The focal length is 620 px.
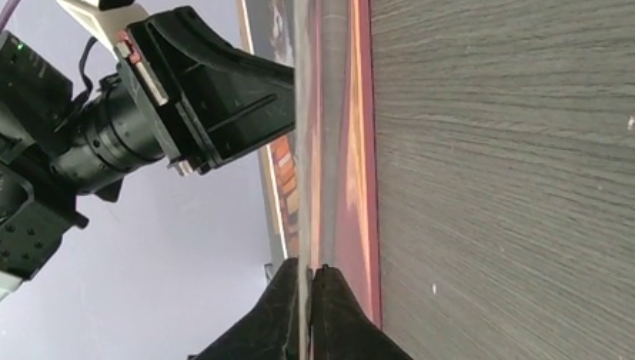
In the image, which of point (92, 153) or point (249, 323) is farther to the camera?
point (92, 153)

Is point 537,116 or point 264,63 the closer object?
point 537,116

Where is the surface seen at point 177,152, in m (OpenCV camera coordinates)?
(-0.086, -0.017, 0.380)

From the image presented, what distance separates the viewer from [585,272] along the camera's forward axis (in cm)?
19.5

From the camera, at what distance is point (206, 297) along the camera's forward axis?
97.3cm

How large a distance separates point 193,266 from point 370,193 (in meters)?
0.62

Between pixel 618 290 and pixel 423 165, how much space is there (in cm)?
14.1

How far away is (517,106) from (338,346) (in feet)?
0.51

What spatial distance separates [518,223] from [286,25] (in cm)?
35.6

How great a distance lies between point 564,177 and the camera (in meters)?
0.20

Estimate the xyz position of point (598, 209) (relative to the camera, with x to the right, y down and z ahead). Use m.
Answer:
(0.085, 0.009, 0.185)

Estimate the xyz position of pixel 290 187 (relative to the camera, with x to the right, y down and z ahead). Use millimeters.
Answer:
(-28, 9, 650)

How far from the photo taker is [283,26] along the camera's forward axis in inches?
21.81

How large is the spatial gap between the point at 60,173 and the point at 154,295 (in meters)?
0.56

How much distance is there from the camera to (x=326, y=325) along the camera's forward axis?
0.325ft

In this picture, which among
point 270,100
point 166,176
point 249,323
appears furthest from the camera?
point 166,176

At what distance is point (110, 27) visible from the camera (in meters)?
0.38

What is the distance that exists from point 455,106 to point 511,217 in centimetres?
5.8

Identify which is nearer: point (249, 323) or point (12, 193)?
point (249, 323)

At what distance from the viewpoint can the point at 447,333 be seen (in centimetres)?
31.2

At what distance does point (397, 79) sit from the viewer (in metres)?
0.33

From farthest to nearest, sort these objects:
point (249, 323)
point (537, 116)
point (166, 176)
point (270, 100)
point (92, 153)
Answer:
point (166, 176)
point (92, 153)
point (270, 100)
point (537, 116)
point (249, 323)

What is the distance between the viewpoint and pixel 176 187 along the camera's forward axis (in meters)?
0.93
